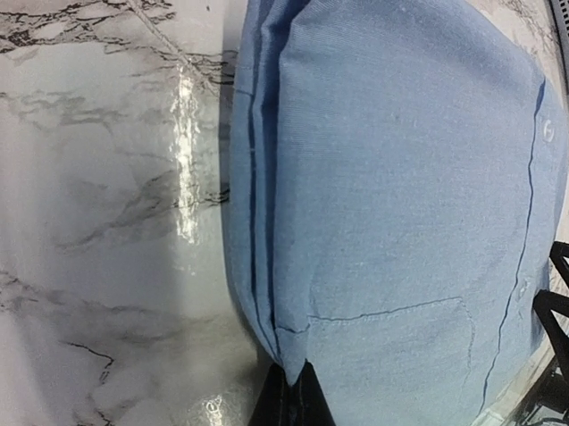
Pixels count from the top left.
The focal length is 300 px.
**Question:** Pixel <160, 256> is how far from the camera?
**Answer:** Maybe 3.1 inches.

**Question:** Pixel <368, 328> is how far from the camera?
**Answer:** Maybe 4.2 inches.

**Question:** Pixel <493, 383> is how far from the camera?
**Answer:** Maybe 7.4 inches.

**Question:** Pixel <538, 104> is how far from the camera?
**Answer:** Maybe 6.9 inches.

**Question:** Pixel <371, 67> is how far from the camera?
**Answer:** Maybe 3.8 inches.

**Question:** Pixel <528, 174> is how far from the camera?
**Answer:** Maybe 6.5 inches.

